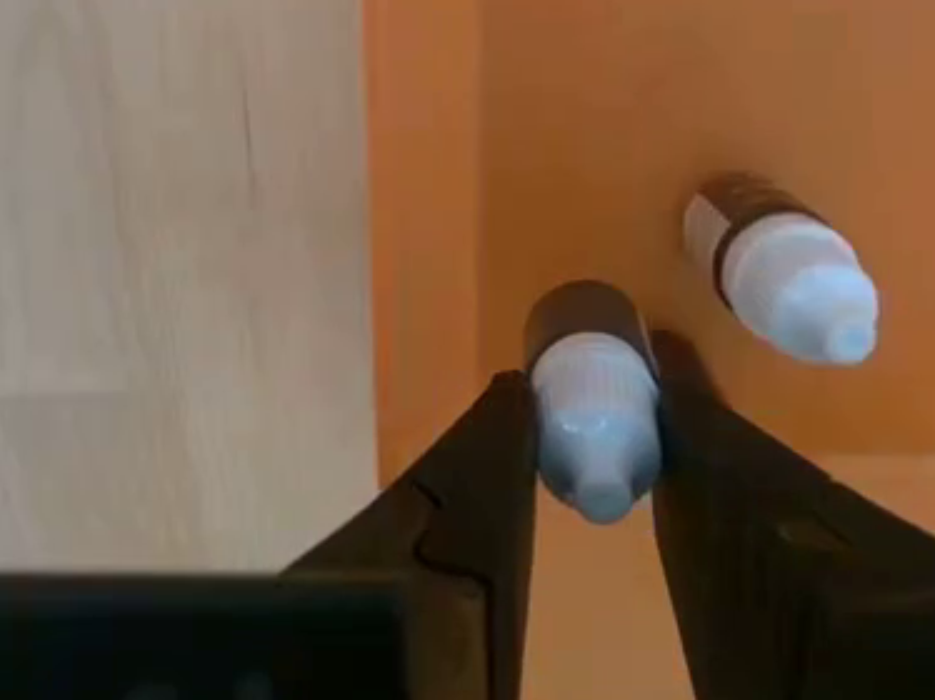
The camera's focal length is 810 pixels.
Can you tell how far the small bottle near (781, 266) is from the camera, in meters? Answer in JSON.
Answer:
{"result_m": 0.104}
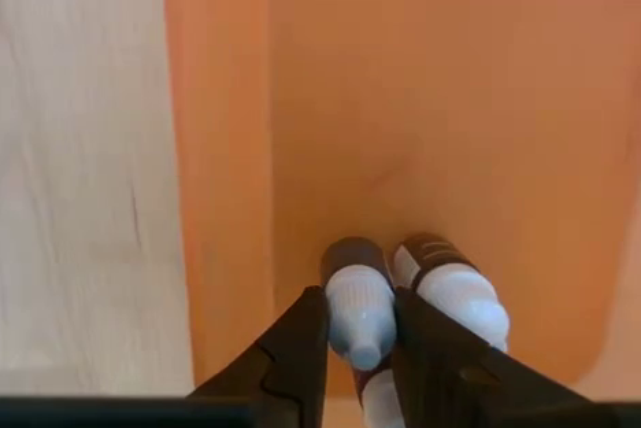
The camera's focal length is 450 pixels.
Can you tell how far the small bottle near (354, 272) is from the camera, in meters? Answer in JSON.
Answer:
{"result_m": 0.102}
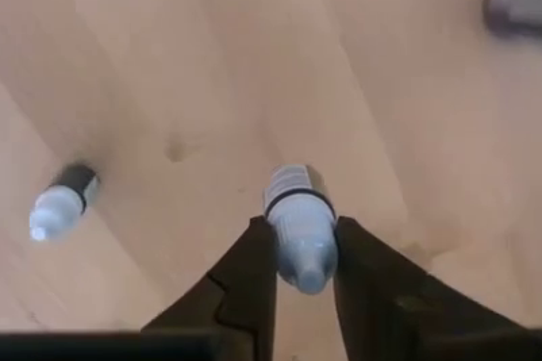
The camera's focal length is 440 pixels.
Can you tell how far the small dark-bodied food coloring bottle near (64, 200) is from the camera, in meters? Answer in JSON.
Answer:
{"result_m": 0.179}
